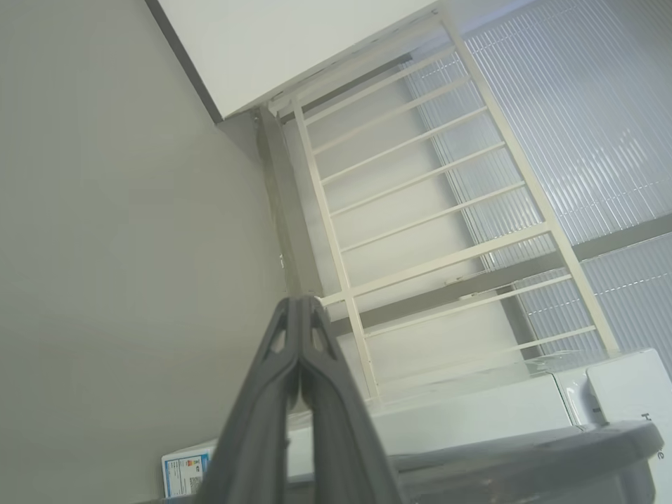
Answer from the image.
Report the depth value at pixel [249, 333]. 38.8 inches
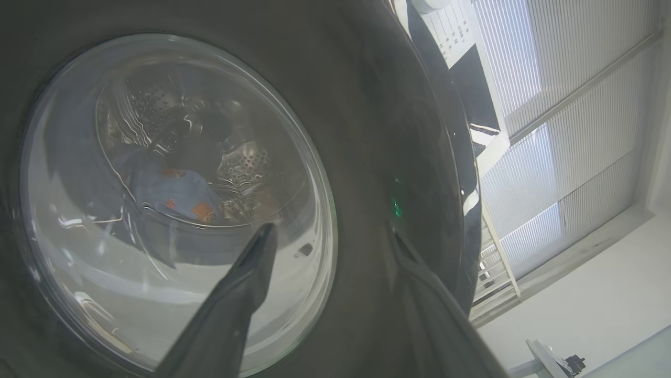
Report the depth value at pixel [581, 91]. 47.5 inches
